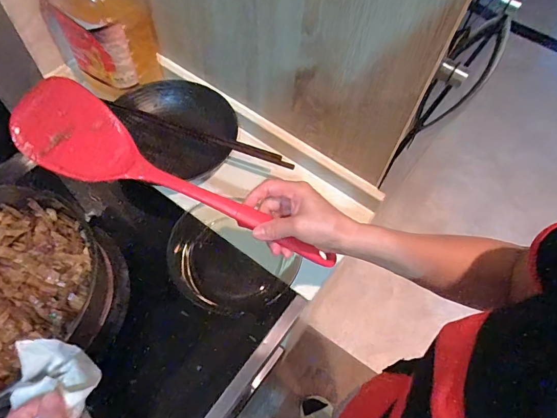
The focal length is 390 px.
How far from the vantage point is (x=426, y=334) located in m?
1.185

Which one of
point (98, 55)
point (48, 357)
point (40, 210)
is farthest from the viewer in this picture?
point (98, 55)

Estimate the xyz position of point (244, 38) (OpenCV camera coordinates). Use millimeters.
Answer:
(-48, -245, 564)

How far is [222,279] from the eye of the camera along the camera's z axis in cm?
56.6

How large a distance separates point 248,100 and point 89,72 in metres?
0.286

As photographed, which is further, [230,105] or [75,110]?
[230,105]

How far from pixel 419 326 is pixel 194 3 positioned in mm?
1053

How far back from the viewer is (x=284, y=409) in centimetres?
114.6

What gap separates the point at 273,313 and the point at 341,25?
15.55 inches

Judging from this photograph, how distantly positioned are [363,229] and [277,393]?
930mm

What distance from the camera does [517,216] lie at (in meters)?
1.586

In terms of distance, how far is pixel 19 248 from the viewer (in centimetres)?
46.4

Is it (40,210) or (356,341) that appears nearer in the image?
(40,210)

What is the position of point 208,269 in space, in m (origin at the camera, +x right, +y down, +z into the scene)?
(-0.103, 0.089, 0.565)

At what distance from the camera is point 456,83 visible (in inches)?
24.70

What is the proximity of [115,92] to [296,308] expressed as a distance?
0.488 m

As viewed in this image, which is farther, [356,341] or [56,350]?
[356,341]

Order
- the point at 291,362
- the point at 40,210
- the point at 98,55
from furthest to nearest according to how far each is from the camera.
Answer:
the point at 291,362
the point at 98,55
the point at 40,210

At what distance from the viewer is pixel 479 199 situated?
1.552 metres

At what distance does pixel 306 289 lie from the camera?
0.564 metres

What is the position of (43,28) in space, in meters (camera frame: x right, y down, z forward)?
(-0.408, -0.313, 0.685)

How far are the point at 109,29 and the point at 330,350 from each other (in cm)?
109.6

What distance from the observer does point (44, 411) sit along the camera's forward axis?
32.9 centimetres
